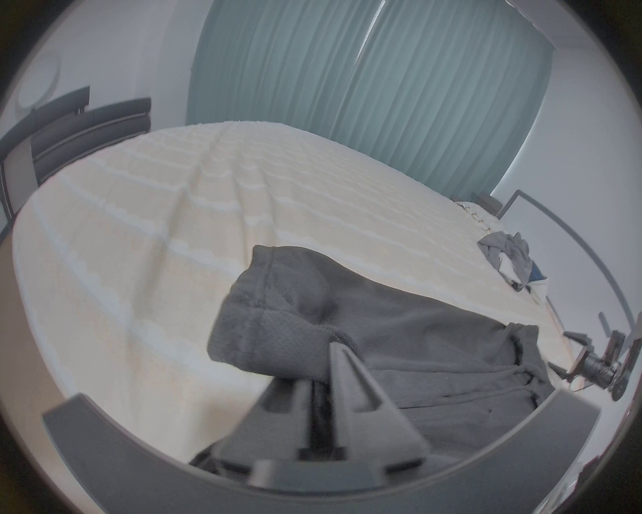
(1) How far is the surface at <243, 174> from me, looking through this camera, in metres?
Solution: I'd estimate 0.255 m.
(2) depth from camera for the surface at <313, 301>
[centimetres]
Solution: Depth: 12.6 cm.
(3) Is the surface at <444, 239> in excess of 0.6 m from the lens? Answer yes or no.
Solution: no
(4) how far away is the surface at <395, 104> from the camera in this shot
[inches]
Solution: I'd estimate 40.7 in.
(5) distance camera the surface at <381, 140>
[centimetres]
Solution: 125.1 cm from the camera.
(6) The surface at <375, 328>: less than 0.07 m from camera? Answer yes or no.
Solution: no
